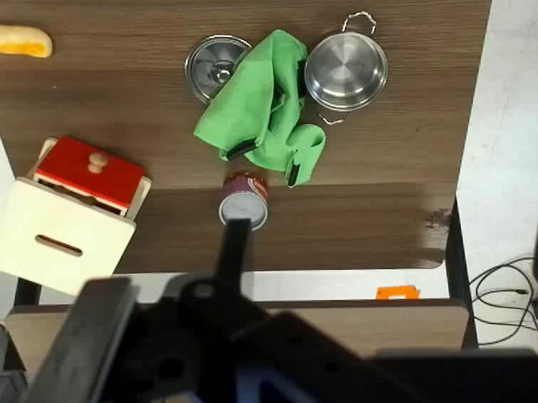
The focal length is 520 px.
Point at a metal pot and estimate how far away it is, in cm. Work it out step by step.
Location: (346, 72)
Edges: (315, 100), (376, 43)
Apparent size = sqrt((376 - 315)^2 + (100 - 43)^2) = 83 px
Actual size ≈ 10.1 cm
Distance from the camera = focal length * actual size / apparent size = 520 * 10.1 / 83 = 63.3 cm
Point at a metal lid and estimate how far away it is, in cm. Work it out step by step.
Location: (216, 66)
Edges: (191, 87), (233, 36)
Apparent size = sqrt((233 - 191)^2 + (87 - 36)^2) = 66 px
Actual size ≈ 8.4 cm
Distance from the camera = focal length * actual size / apparent size = 520 * 8.4 / 66 = 66.2 cm
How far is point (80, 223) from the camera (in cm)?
62.9
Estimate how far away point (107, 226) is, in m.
0.63
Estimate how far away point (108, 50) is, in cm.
63.6
